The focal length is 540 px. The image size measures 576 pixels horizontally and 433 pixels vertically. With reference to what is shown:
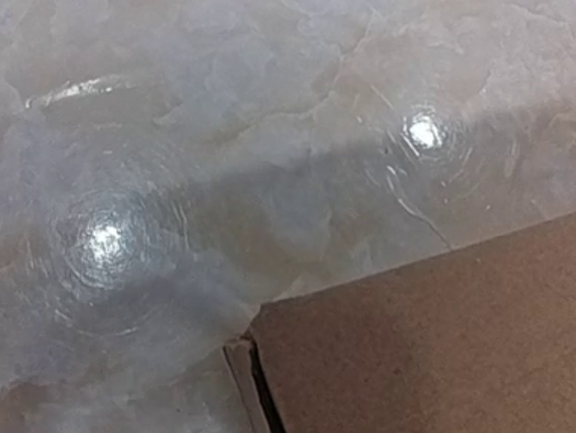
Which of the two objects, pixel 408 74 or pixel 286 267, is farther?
pixel 408 74

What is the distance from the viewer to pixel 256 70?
205 mm

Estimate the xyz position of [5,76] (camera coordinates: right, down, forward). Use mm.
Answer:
(-112, -56, 187)

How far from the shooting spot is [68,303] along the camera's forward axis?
17.7 centimetres

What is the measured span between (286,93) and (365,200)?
0.052 m

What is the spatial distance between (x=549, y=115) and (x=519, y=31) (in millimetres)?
45

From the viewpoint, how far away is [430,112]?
8.46 inches

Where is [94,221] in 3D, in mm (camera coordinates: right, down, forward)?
(-70, 2, 184)

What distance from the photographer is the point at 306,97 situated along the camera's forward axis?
20.7 cm

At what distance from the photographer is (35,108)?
0.188m

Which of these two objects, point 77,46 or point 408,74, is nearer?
point 77,46

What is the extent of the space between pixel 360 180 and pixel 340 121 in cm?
2.5

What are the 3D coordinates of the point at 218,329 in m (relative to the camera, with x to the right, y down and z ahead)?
(-0.025, 0.040, 0.185)

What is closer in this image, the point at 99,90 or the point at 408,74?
the point at 99,90

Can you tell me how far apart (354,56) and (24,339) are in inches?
6.64

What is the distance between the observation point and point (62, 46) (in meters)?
0.194

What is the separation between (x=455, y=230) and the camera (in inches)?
8.15

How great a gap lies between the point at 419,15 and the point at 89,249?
0.170 m

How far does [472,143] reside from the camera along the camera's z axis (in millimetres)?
216

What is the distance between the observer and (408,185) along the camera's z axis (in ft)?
0.680

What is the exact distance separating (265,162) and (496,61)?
4.71 inches
